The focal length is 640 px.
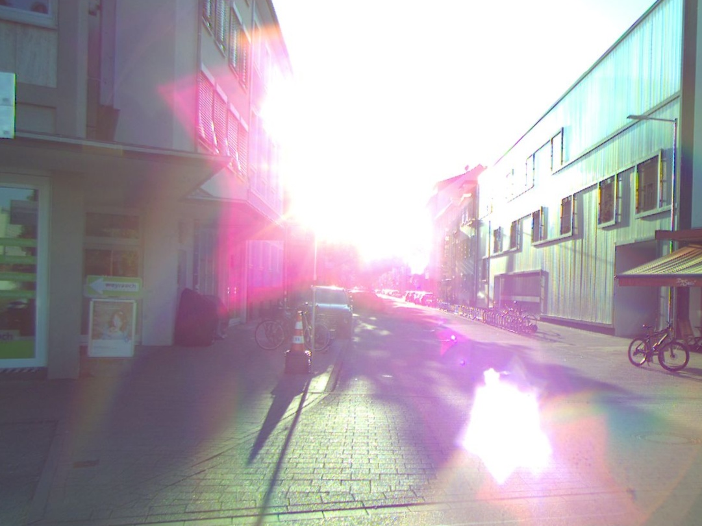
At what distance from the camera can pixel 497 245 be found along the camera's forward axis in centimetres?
5125

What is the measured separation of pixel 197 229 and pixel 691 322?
48.9 ft

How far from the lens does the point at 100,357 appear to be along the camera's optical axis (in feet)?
34.9

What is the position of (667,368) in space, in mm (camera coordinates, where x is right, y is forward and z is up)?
(7357, 14180, -2340)

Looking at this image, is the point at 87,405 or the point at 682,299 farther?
the point at 682,299

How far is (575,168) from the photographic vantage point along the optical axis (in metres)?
31.0

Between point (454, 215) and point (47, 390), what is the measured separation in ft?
226

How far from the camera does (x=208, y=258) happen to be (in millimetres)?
18894

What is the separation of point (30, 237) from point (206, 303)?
5.56 meters

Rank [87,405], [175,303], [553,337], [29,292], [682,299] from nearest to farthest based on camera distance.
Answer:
[87,405] < [29,292] < [175,303] < [682,299] < [553,337]

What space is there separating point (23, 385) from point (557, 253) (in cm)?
2876

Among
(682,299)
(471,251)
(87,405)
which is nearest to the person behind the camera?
(87,405)

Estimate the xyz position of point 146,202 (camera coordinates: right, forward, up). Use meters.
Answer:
(-4.27, 14.30, 1.22)

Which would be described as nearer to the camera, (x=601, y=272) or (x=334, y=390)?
(x=334, y=390)

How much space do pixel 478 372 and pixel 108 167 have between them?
25.4ft

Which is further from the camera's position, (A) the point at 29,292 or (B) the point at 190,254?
(B) the point at 190,254

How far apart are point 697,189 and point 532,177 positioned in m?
19.7

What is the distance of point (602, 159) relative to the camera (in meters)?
27.5

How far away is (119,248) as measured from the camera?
15.0m

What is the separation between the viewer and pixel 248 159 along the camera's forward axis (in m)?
26.1

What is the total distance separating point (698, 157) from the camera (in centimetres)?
1936

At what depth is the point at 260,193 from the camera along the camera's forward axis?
88.9 ft

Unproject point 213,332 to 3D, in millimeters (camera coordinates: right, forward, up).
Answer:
(-3174, 15574, -1594)
